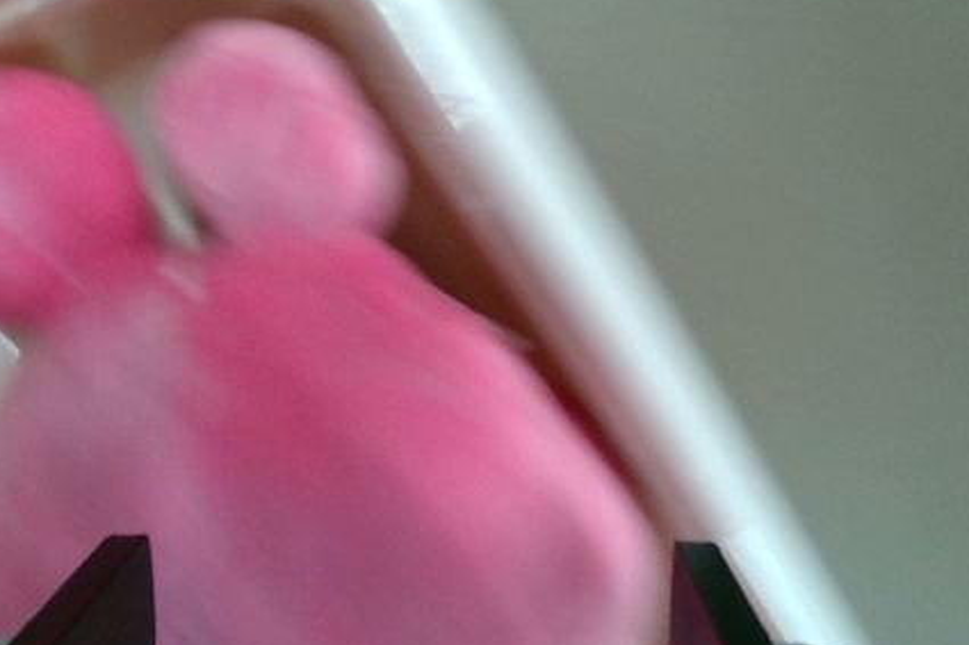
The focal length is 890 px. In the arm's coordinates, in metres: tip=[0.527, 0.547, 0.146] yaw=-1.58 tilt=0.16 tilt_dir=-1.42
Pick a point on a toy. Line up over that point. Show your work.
Toy: at (406, 570)
Spot straight below the gripper: (408, 505)
Gap right in the image ~ -0.001 m
Gap up in the image ~ -0.014 m
Image right, in the arm's axes = (cos(yaw), sin(yaw)) = (cos(-1.58), sin(-1.58)) = (-0.009, -1.000)
Image up, in the arm's axes = (-sin(yaw), cos(yaw)) = (1.000, -0.009)
Move = gap right * image right + gap up * image up = -0.001 * (-0.009, -1.000) + (-0.014) * (1.000, -0.009) = (-0.014, 0.001) m
New position = tip + move = (0.527, 0.547) + (-0.014, 0.001) = (0.513, 0.548) m
Distance to move = sqrt((-0.014)**2 + 0.001**2) = 0.014 m
Lined up before moving (within 0.02 m)? 0.014 < 0.02, so yes
